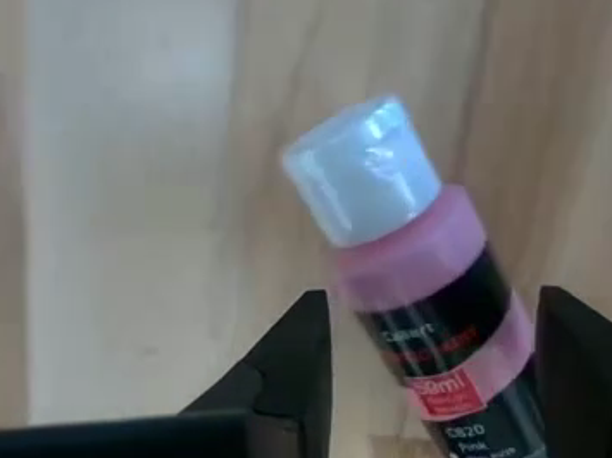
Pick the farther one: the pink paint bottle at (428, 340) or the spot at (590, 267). spot at (590, 267)
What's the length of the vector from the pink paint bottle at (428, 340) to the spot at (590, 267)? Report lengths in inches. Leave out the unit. 2.3
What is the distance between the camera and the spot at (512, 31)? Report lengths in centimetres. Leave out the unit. 12.2
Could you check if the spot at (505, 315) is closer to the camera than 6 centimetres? No.
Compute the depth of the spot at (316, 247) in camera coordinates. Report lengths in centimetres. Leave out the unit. 14.0
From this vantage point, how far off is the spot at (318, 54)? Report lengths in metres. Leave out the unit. 0.125
